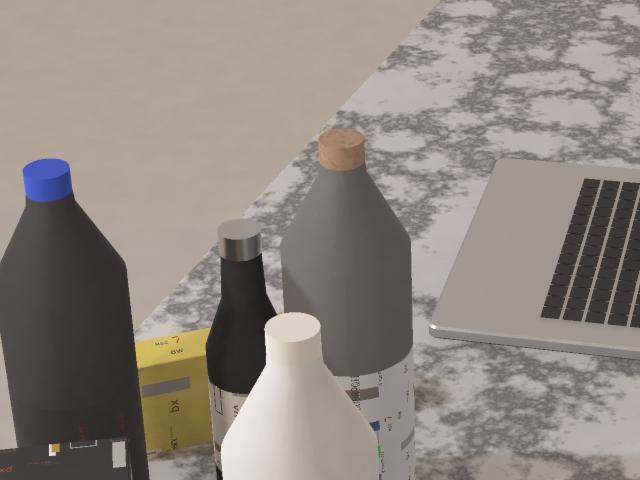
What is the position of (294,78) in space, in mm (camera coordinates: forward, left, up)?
(4077, 58, 370)

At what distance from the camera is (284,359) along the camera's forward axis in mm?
949

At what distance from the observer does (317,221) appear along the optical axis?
1161 millimetres

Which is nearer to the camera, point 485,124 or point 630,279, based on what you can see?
point 630,279

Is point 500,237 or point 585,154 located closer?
point 500,237

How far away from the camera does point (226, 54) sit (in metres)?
4.217

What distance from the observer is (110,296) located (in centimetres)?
115.2

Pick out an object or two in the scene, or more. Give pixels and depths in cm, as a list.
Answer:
- bottle (357, 293): 116.3 cm

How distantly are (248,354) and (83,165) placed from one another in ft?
8.334

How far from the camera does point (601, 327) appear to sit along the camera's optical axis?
4.928ft

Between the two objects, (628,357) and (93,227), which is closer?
(93,227)

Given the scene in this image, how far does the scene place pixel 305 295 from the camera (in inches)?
46.23

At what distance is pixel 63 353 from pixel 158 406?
23.0cm

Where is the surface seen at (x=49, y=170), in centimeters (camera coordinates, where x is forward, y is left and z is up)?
(113.3, 17.2, 4.4)

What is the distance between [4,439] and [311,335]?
2.005m

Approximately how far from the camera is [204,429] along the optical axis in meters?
1.393

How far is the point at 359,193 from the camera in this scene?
3.798 feet

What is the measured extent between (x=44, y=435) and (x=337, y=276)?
224 mm
